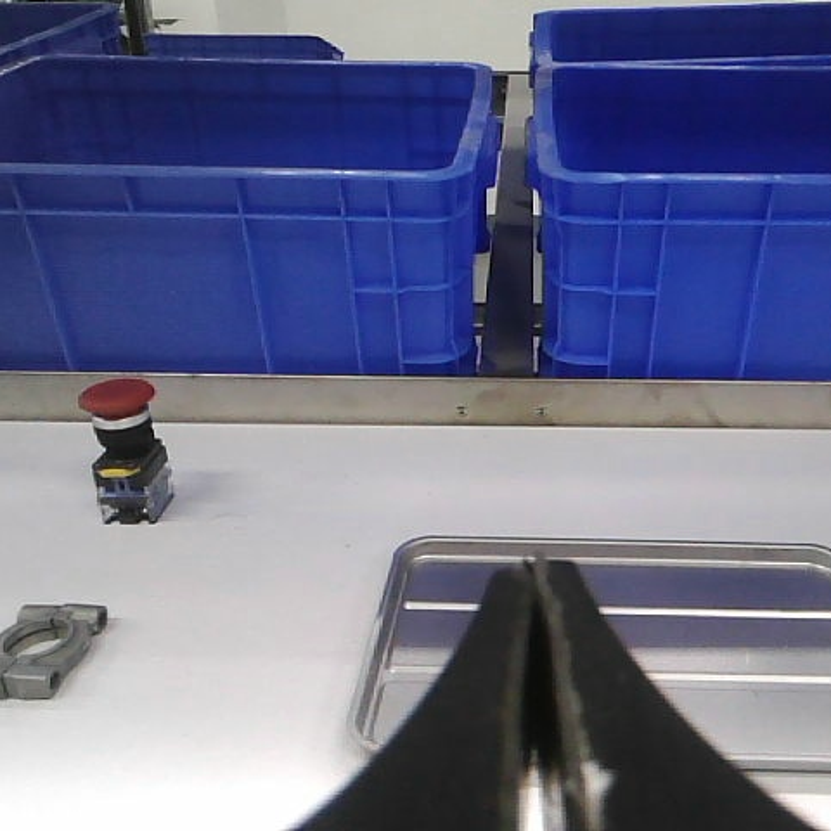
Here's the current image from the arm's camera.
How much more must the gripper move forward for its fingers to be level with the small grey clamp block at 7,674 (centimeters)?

19.9cm

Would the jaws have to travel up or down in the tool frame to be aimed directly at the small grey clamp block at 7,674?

down

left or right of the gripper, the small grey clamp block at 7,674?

left

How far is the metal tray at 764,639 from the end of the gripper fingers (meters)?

0.316m

